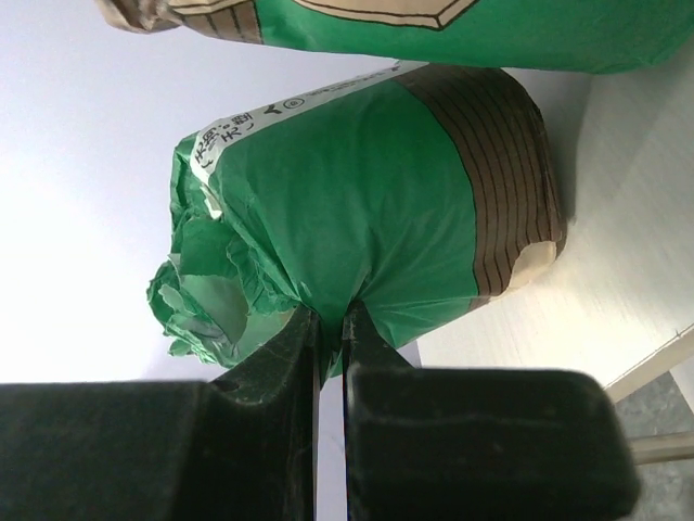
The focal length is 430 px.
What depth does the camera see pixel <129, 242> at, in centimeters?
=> ~52.6cm
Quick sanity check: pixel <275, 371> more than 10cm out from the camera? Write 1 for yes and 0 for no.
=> 0
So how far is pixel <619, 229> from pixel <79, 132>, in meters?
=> ~0.497m
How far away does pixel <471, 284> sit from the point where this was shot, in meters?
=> ~0.151m
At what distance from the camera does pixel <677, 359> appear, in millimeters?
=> ~124mm
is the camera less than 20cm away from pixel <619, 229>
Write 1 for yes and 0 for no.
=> 1
